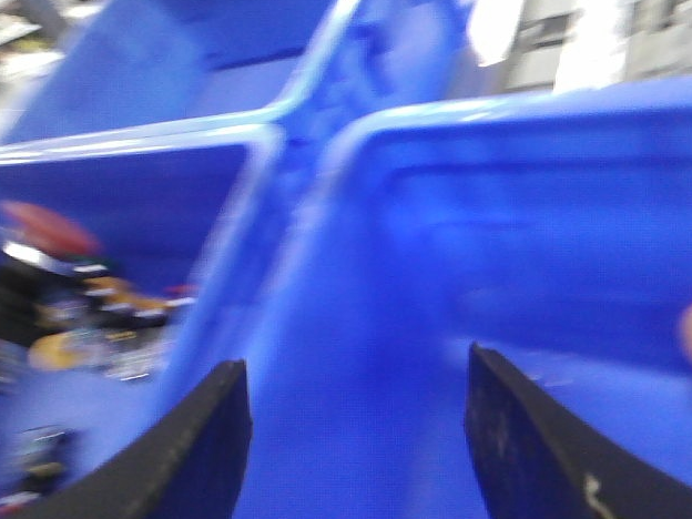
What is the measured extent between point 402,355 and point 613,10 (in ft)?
1.22

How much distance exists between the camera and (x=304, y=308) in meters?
0.24

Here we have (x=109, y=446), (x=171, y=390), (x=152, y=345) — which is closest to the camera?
(x=171, y=390)

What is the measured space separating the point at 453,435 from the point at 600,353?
9.5 cm

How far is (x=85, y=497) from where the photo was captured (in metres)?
0.07

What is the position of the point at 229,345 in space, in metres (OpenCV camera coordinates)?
(-0.057, 0.042, 0.267)

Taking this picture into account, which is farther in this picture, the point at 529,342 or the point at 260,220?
the point at 529,342

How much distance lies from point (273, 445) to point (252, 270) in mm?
95

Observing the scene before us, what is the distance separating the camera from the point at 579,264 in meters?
0.31

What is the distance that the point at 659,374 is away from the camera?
28.6 centimetres

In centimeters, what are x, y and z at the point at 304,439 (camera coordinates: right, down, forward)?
(-1.8, 7.8, 23.8)

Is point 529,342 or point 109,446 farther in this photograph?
point 109,446

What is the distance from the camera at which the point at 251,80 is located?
0.70 metres

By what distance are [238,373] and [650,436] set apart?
0.25 meters

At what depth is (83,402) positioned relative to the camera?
0.47 metres

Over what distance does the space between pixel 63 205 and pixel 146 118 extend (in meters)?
0.24

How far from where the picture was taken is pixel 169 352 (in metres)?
0.25

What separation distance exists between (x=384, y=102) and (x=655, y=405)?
26.1 cm

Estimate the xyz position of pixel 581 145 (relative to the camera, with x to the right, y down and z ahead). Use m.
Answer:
(0.100, -0.048, 0.229)

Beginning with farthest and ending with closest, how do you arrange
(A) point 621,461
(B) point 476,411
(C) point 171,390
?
(C) point 171,390 → (B) point 476,411 → (A) point 621,461

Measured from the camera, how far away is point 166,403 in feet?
0.79

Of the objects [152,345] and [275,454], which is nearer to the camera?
[275,454]

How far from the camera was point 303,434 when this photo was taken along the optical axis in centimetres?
23.7
